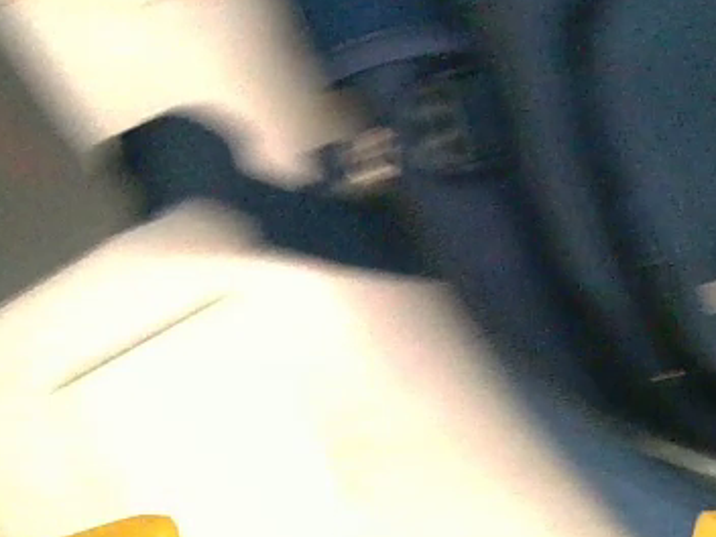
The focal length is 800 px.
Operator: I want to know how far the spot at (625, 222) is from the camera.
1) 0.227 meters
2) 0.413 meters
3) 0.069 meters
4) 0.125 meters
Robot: 1
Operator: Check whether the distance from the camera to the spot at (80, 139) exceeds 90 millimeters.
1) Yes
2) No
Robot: 1
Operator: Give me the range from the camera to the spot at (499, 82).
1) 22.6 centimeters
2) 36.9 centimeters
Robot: 1
